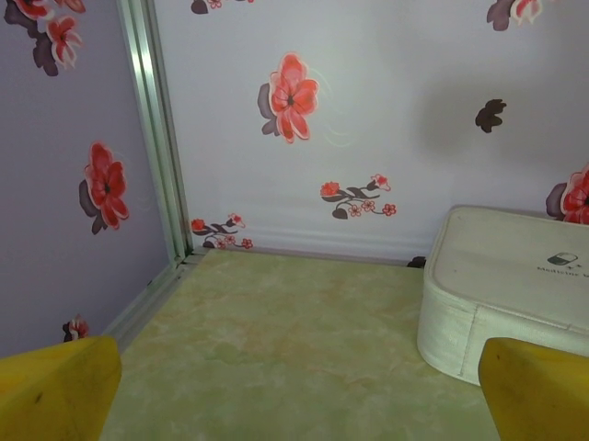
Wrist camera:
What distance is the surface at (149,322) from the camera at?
18 inches
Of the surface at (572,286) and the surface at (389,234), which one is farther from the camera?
the surface at (389,234)
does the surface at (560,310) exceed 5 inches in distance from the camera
yes
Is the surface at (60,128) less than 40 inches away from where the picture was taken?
yes
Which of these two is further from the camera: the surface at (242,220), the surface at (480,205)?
the surface at (242,220)
